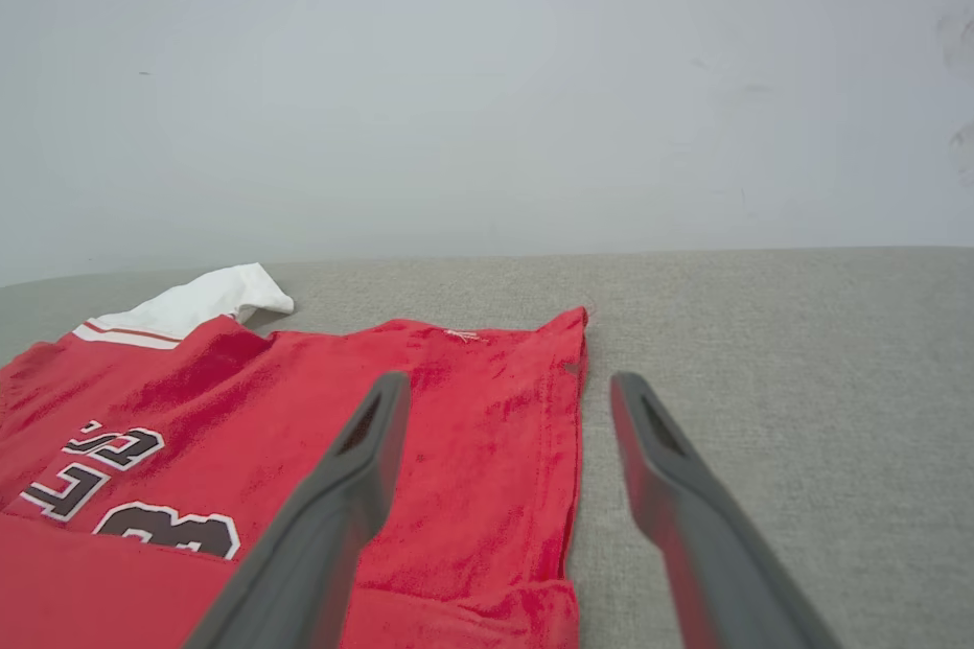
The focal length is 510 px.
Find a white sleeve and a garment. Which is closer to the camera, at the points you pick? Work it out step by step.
White sleeve: at (230, 291), depth ~ 39.9 cm
Garment: at (146, 432), depth ~ 26.5 cm
Compare the depths: 26.5 < 39.9
Closer to the camera: garment
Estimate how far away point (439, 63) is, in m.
0.505
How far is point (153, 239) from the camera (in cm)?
71.7
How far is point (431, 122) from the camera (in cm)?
54.2
